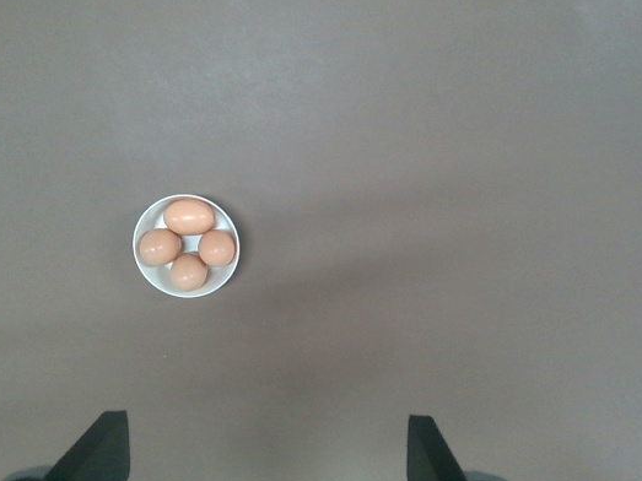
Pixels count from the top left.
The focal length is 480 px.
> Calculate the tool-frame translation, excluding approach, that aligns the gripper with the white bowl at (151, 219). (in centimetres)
Shift 16.1 centimetres to the left and 5.3 centimetres up.
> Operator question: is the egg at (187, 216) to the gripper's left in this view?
Yes.
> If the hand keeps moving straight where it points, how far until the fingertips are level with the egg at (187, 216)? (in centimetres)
I'd say 37.7 centimetres.
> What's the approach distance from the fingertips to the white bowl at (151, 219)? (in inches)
About 15.5 inches.
